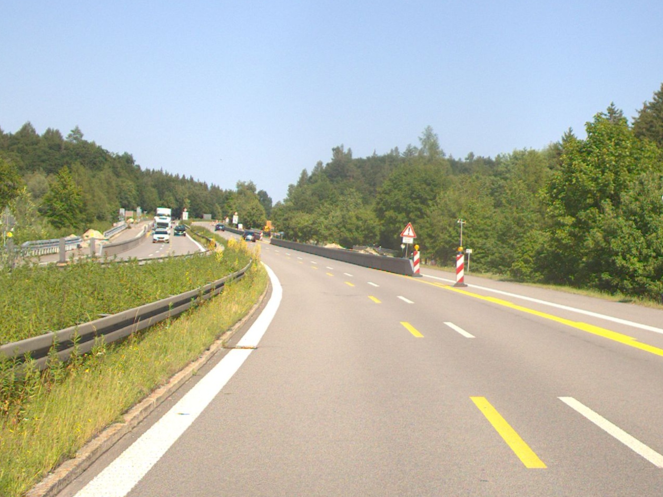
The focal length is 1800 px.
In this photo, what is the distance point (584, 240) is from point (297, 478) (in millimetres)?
62492

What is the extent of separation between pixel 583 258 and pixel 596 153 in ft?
28.4

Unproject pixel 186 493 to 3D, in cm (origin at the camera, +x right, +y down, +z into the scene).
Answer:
(-88, 147, 1092)

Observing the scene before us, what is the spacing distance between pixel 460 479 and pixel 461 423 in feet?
11.6

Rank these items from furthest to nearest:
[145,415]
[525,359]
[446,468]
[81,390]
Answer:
[525,359] > [145,415] > [81,390] > [446,468]

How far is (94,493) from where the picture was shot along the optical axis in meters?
10.9

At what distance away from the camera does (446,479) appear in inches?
458

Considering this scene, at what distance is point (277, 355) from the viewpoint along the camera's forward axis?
78.2 ft

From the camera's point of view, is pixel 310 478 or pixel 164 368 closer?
pixel 310 478

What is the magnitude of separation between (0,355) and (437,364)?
412 inches

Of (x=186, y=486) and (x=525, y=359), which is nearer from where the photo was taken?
(x=186, y=486)

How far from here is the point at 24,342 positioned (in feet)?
43.3

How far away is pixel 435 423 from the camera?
15.3 m

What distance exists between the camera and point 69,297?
1695 centimetres

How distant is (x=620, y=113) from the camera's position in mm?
72720

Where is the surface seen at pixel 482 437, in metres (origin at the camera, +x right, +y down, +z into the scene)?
(1.18, 1.48, 14.16)

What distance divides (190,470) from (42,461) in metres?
1.62

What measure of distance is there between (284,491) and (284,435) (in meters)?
3.23

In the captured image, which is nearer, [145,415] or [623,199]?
[145,415]

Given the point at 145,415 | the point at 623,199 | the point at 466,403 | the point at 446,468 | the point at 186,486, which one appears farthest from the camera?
the point at 623,199

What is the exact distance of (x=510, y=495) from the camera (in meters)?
10.8

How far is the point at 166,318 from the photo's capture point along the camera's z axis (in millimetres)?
23950

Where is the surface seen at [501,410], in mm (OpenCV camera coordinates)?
(1549, 1463, 16390)
